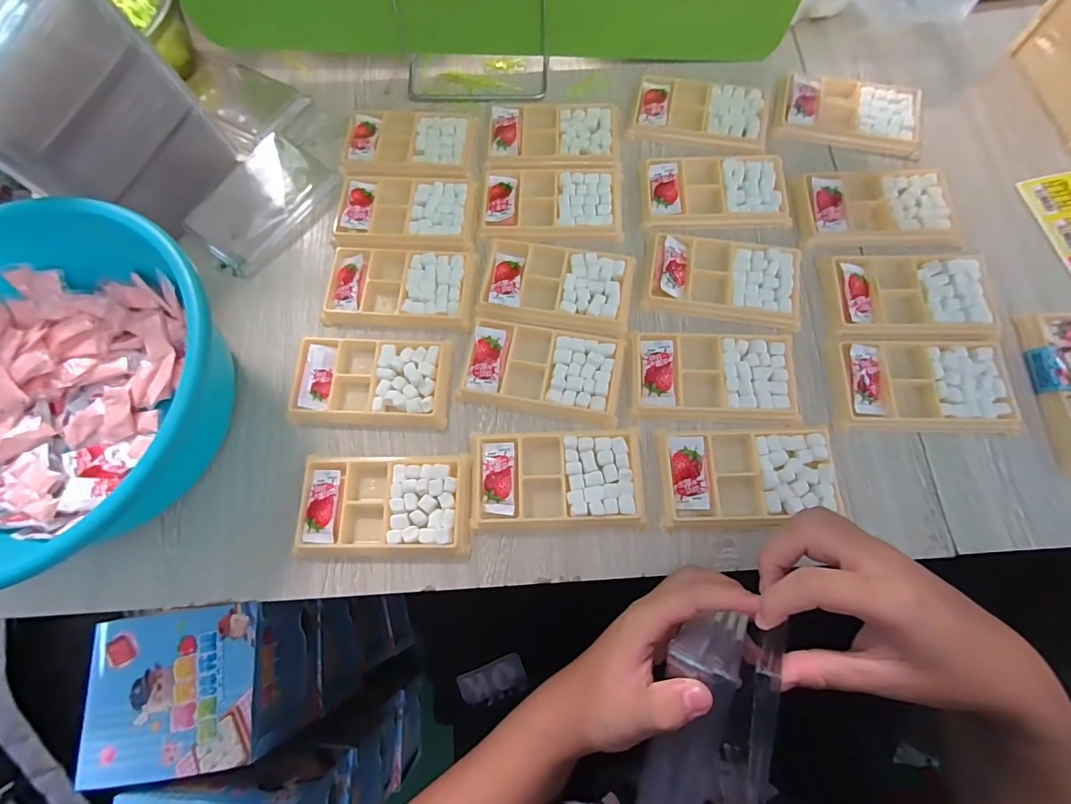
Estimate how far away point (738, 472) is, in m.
0.361
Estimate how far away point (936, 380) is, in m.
0.378
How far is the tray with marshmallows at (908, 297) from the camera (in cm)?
40.8
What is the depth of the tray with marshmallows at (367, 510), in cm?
37.8
